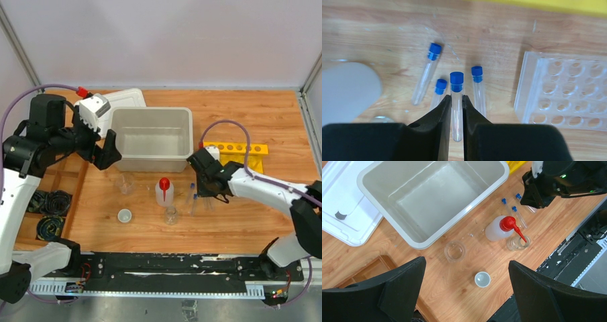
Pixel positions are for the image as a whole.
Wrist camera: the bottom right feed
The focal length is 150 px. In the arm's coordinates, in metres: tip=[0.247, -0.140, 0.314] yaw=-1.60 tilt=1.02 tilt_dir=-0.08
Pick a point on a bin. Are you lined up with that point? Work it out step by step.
Bin: at (423, 244)
Where the gripper would land if it went straight down: (459, 262)
Offset right in the image ~ -0.080 m
Offset up in the image ~ 0.035 m
Image right, in the arm's axes = (cos(yaw), sin(yaw)) = (cos(-1.60), sin(-1.60)) = (-0.029, -1.000)
Image up, in the arm's axes = (-sin(yaw), cos(yaw)) = (1.000, -0.029)
Move = offset right * image right + offset up * image up = -0.080 * (-0.029, -1.000) + 0.035 * (1.000, -0.029) = (0.037, 0.079) m
Goal = tip + move = (0.247, -0.140) + (0.037, 0.079) = (0.284, -0.061) m
Distance to move = sqrt(0.037**2 + 0.079**2) = 0.087 m
Lined up (within 0.02 m)? 0.087 >= 0.02, so no
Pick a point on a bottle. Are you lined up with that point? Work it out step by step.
Bottle: at (495, 229)
Where the gripper would land if it went straight down: (459, 262)
Offset right in the image ~ 0.087 m
Offset up in the image ~ 0.086 m
Image right, in the arm's axes = (cos(yaw), sin(yaw)) = (cos(-1.60), sin(-1.60)) = (-0.029, -1.000)
Image up, in the arm's axes = (-sin(yaw), cos(yaw)) = (1.000, -0.029)
Move = offset right * image right + offset up * image up = 0.087 * (-0.029, -1.000) + 0.086 * (1.000, -0.029) = (0.083, -0.089) m
Goal = tip + move = (0.247, -0.140) + (0.083, -0.089) = (0.330, -0.229) m
Distance to move = sqrt(0.083**2 + (-0.089)**2) = 0.122 m
Lined up (within 0.02 m)? 0.122 >= 0.02, so no
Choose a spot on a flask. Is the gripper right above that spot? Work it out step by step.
Flask: at (517, 243)
Where the gripper would land if it went straight down: (459, 262)
Offset right in the image ~ 0.158 m
Offset up in the image ~ 0.059 m
Image right, in the arm's axes = (cos(yaw), sin(yaw)) = (cos(-1.60), sin(-1.60)) = (-0.029, -1.000)
Image up, in the arm's axes = (-sin(yaw), cos(yaw)) = (1.000, -0.029)
Move = offset right * image right + offset up * image up = 0.158 * (-0.029, -1.000) + 0.059 * (1.000, -0.029) = (0.054, -0.160) m
Goal = tip + move = (0.247, -0.140) + (0.054, -0.160) = (0.301, -0.300) m
Distance to move = sqrt(0.054**2 + (-0.160)**2) = 0.169 m
Lined up (within 0.02 m)? 0.169 >= 0.02, so no
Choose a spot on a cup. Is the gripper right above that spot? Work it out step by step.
Cup: at (482, 279)
Where the gripper would land if it went straight down: (459, 262)
Offset right in the image ~ 0.067 m
Offset up in the image ~ -0.047 m
Image right, in the arm's axes = (cos(yaw), sin(yaw)) = (cos(-1.60), sin(-1.60)) = (-0.029, -1.000)
Image up, in the arm's axes = (-sin(yaw), cos(yaw)) = (1.000, -0.029)
Move = offset right * image right + offset up * image up = 0.067 * (-0.029, -1.000) + (-0.047) * (1.000, -0.029) = (-0.049, -0.066) m
Goal = tip + move = (0.247, -0.140) + (-0.049, -0.066) = (0.198, -0.206) m
Distance to move = sqrt((-0.049)**2 + (-0.066)**2) = 0.082 m
Lined up (within 0.02 m)? 0.082 >= 0.02, so no
